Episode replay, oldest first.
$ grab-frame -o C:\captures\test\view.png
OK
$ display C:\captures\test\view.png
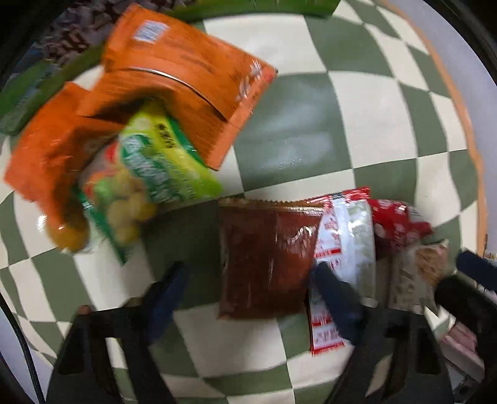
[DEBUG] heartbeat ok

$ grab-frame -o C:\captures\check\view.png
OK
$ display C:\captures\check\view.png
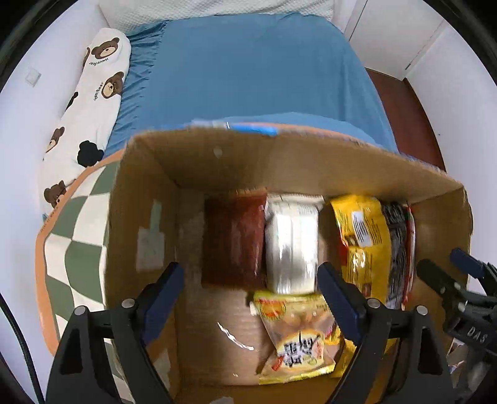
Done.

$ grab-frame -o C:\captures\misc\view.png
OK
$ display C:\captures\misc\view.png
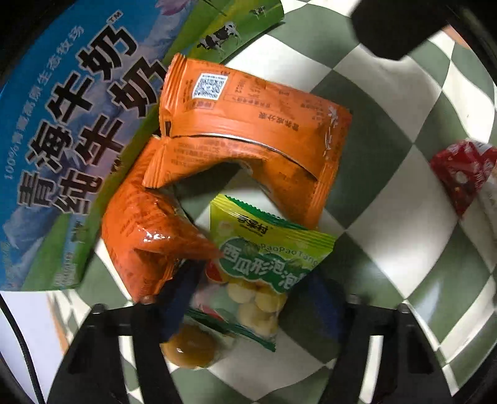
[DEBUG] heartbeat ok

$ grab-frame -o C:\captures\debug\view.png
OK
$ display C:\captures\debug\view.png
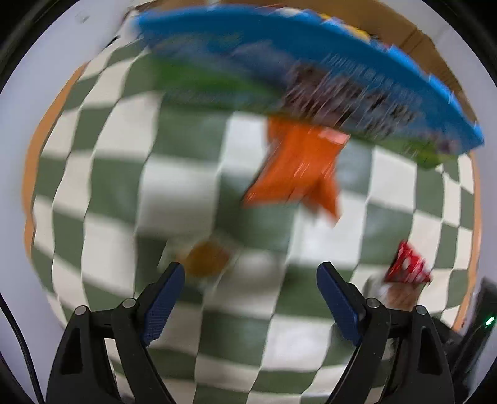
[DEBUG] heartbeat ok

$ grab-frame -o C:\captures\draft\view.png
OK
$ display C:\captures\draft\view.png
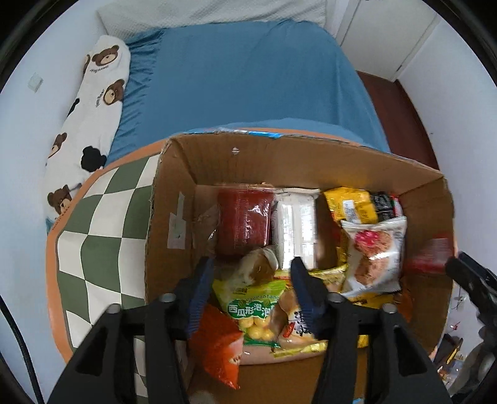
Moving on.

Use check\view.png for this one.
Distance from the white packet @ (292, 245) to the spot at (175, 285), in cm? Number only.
9.9
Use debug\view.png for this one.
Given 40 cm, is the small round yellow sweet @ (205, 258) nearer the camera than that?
Yep
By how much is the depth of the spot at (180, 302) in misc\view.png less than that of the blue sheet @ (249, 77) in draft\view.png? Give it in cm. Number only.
56.1
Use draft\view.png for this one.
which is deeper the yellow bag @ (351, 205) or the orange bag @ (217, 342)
yellow bag
